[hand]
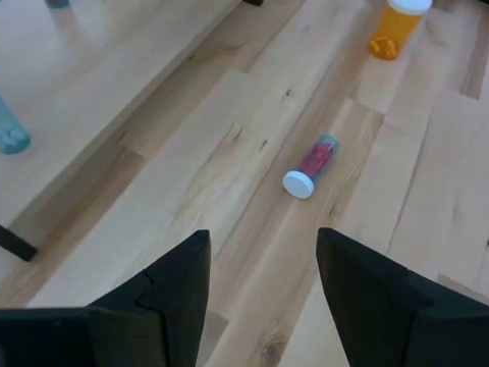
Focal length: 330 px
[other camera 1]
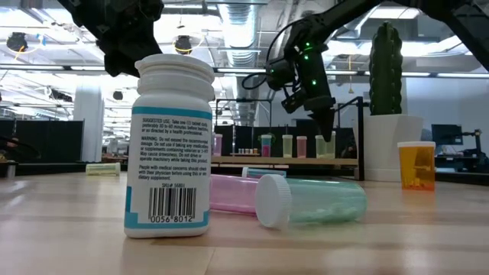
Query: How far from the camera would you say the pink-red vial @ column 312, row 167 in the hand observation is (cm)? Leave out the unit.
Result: 29.2
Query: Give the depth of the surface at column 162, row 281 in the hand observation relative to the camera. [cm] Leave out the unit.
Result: 6.8
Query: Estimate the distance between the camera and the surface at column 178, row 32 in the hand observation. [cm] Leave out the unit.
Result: 32.7
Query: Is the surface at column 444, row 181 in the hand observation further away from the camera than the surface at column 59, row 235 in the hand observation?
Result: Yes
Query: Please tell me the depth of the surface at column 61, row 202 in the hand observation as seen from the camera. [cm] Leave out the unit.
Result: 27.2
